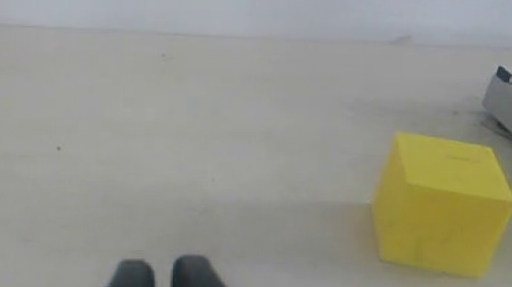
Q1. the cube, width
[m]
A1. I'd estimate 0.082 metres.

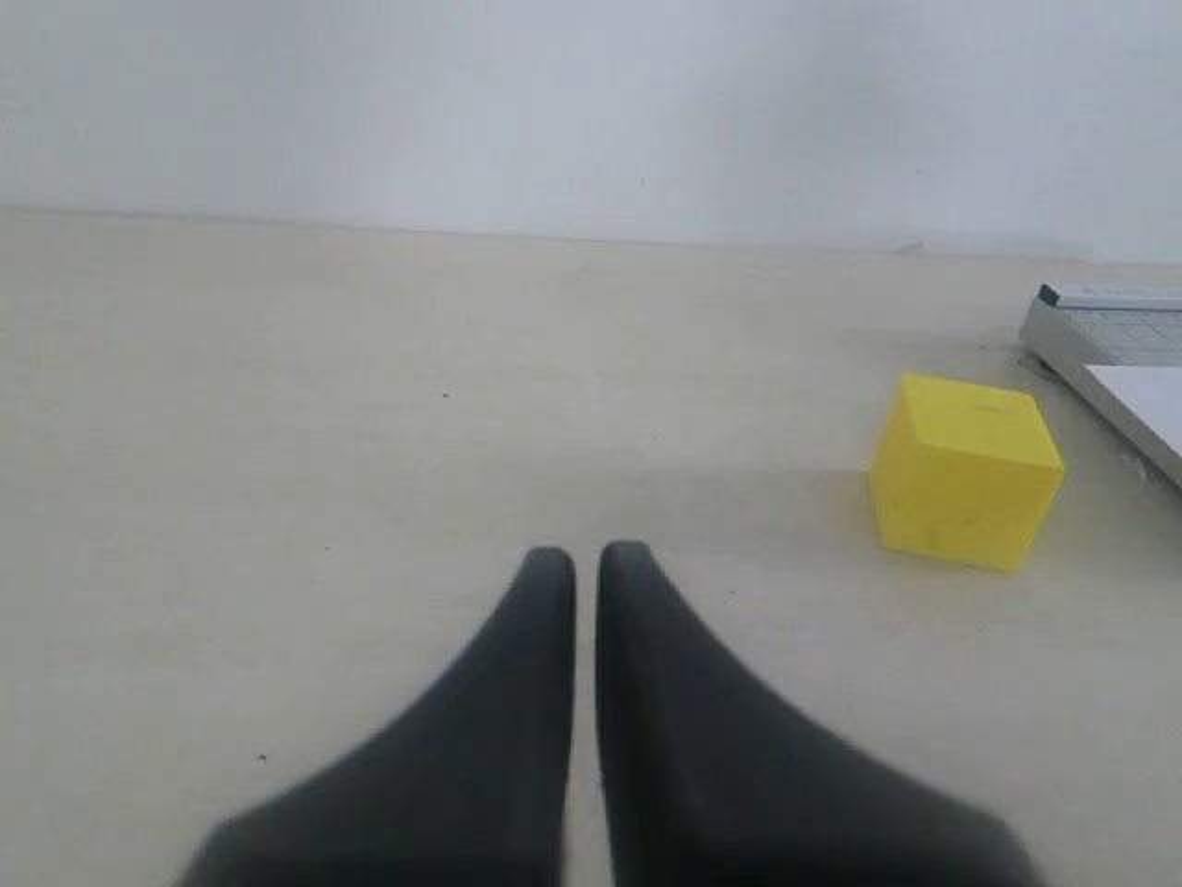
Q2. the yellow cube, width
[m]
A2. I'd estimate 0.085 metres.

